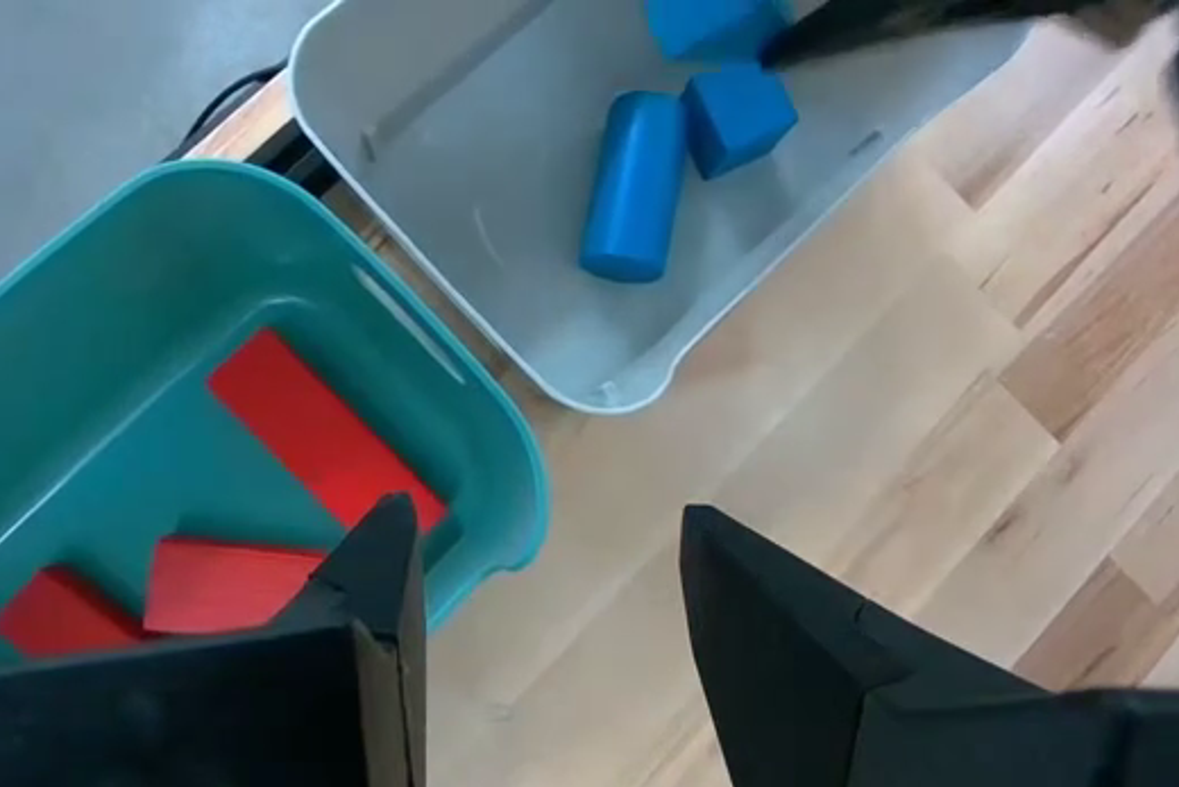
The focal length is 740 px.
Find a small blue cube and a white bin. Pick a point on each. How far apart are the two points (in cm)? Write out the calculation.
Small blue cube: at (738, 100), depth ≈ 25.7 cm
White bin: at (456, 91), depth ≈ 27.5 cm
Offset across the image ≈ 10.2 cm
Depth offset = 27.5 - 25.7 = 1.8 cm
Distance = sqrt(offset across the image^2 + depth offset^2) = sqrt(10.2^2 + 1.8^2) = 10.4 cm
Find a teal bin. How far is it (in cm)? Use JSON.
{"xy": [44, 445], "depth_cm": 24.6}
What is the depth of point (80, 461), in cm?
25.4
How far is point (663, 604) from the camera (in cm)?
27.3
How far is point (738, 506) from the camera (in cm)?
27.9
